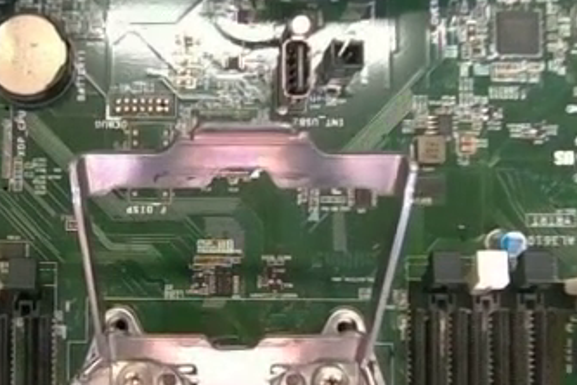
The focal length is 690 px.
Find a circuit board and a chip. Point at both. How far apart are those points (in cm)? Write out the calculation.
Circuit board: at (570, 111), depth ≈ 17.1 cm
Chip: at (517, 25), depth ≈ 17.1 cm
Offset in the image plane ≈ 2.6 cm
Depth offset = 17.1 - 17.1 = 0.0 cm
Straight-line distance = √(offset in the image plane² + depth offset²) = √(2.6² + 0.0²) = 2.6 cm
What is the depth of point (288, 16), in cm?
17.2
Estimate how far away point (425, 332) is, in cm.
16.7
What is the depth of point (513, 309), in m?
0.16
